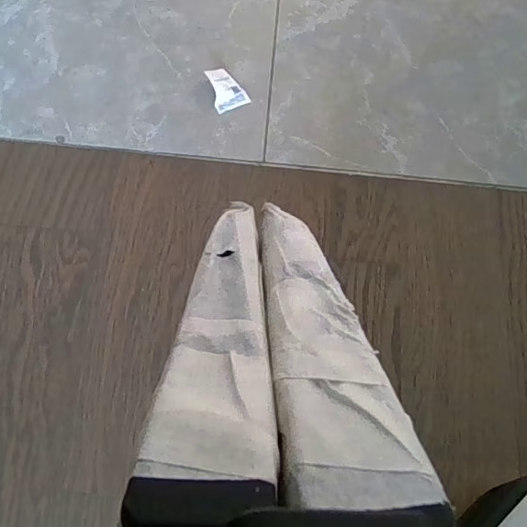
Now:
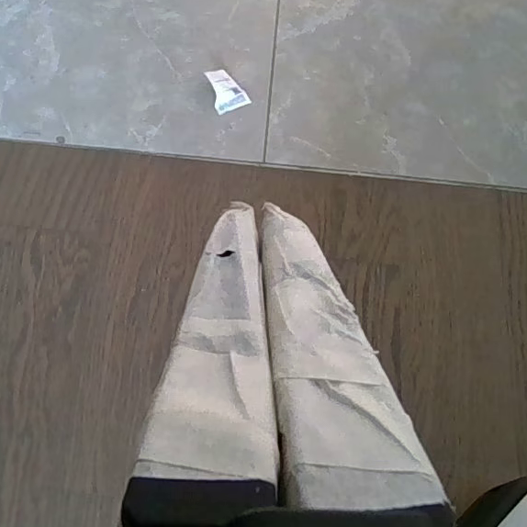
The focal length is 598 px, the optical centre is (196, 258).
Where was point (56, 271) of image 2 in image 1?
[56, 270]
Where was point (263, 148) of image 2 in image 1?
[263, 147]
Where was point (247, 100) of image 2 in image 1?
[247, 99]
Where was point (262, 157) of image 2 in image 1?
[261, 156]
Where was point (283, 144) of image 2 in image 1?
[283, 143]
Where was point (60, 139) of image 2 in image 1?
[59, 138]
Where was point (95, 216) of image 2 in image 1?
[95, 215]
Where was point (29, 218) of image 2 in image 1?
[29, 218]
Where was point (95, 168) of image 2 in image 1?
[95, 167]
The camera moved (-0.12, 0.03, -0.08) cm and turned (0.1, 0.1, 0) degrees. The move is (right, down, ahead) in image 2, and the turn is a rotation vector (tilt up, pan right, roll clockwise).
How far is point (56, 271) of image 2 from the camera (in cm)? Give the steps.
Same point in image 1: (56, 270)
Lens distortion: small
Corrected for the turn = (56, 270) rotated by (-0.1, -0.1, 0) degrees = (55, 271)
Disparity in x = 55 − 56 = -1 px, too small to triangulate
Depth ≈ 77.7 cm
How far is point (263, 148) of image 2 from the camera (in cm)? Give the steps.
Same point in image 1: (263, 147)
Lens distortion: small
Corrected for the turn = (263, 147) rotated by (-0.1, -0.1, 0) degrees = (262, 148)
Disparity in x = 262 − 263 = -1 px, too small to triangulate
Depth ≈ 85.6 cm
